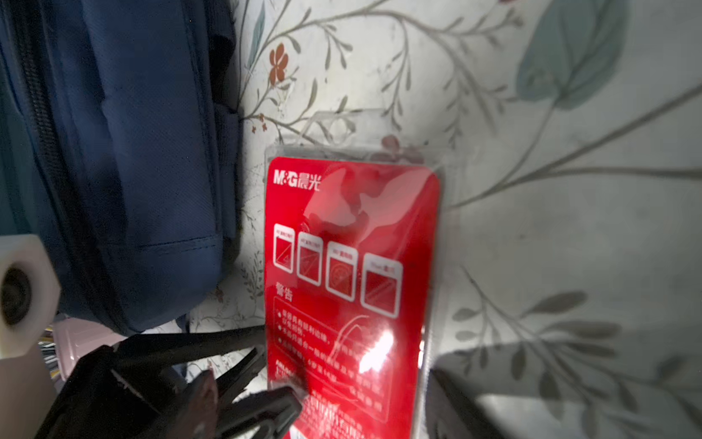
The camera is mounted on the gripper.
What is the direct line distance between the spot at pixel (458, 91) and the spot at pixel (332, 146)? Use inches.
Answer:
Roughly 2.0 in.
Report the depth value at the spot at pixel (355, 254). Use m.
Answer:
Roughly 0.102 m.
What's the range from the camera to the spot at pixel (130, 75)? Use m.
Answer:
Roughly 0.105 m.
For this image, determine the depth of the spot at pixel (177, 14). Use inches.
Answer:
Roughly 4.5 in.
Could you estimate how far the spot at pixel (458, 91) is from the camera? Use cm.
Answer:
Roughly 8.0 cm.
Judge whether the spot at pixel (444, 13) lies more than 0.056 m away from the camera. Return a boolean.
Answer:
True
